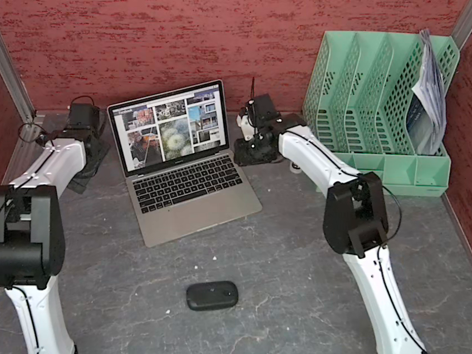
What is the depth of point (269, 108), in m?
0.896
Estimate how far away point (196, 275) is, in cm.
91.5
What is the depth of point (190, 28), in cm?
103.8
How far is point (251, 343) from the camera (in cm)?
82.4
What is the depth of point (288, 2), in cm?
98.6
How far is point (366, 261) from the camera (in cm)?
67.4
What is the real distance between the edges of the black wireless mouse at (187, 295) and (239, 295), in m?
0.113
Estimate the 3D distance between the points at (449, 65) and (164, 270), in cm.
88.2
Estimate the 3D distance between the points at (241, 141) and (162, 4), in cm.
38.8
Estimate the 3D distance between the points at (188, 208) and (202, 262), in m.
0.149
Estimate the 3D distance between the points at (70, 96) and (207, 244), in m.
0.620
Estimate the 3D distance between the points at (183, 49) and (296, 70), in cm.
33.2
